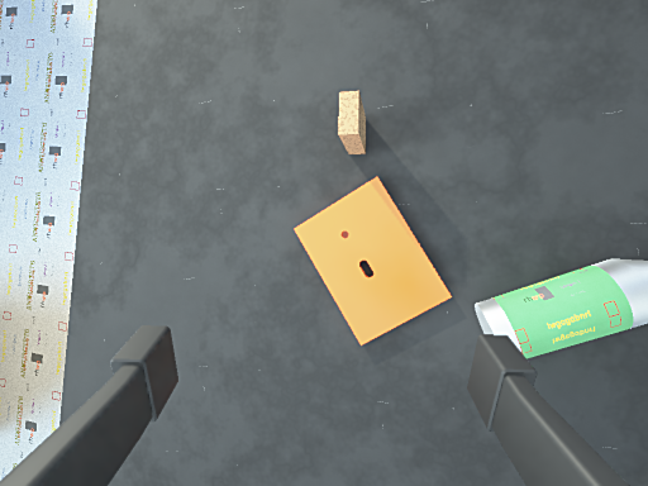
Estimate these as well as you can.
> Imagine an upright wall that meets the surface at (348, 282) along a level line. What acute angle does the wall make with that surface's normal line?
0 deg
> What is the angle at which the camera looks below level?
78 deg
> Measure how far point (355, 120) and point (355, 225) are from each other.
104 millimetres
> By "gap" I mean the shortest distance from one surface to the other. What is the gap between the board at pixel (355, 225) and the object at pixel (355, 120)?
29 millimetres
